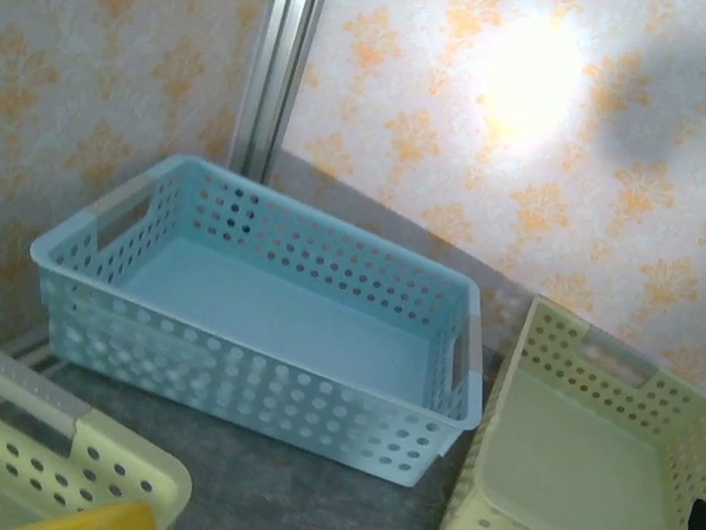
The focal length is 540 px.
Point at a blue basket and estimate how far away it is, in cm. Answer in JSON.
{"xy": [209, 292], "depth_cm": 47.0}
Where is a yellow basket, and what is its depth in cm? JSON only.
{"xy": [597, 450], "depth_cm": 52.8}
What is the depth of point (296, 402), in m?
0.351
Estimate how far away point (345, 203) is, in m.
0.581
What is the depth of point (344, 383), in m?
0.333
